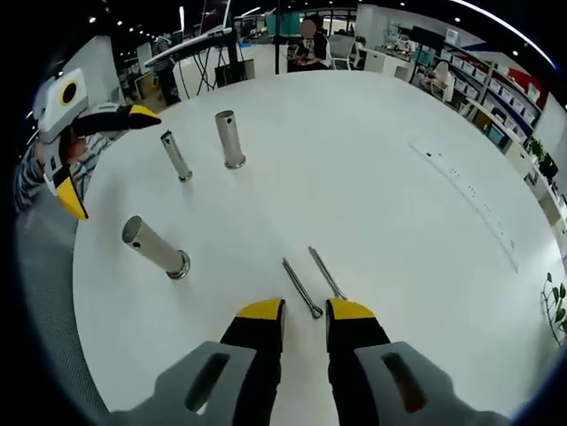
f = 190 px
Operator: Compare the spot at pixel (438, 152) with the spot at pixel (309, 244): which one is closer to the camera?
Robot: The spot at pixel (309, 244) is closer to the camera.
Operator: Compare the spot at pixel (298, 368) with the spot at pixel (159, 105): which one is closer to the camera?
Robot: The spot at pixel (298, 368) is closer to the camera.
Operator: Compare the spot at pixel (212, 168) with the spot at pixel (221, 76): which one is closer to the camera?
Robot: The spot at pixel (212, 168) is closer to the camera.
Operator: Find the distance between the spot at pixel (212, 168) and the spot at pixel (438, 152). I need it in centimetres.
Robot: Roughly 36.0 centimetres.
